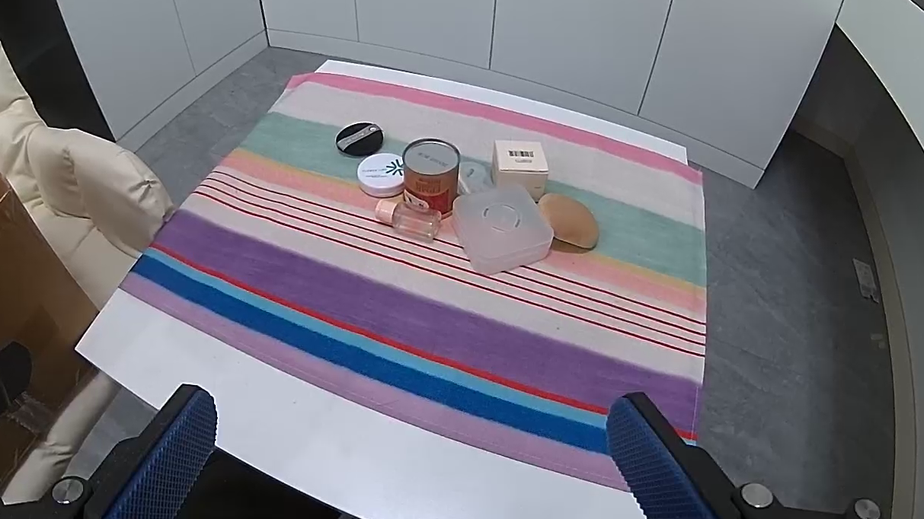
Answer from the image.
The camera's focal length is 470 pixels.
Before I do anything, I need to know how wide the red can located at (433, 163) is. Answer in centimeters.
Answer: 5.0 centimeters
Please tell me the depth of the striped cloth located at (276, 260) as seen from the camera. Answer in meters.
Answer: 0.441 meters
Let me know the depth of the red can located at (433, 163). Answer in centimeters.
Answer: 43.4 centimeters
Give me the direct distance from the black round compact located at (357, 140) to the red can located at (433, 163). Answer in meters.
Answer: 0.133 meters
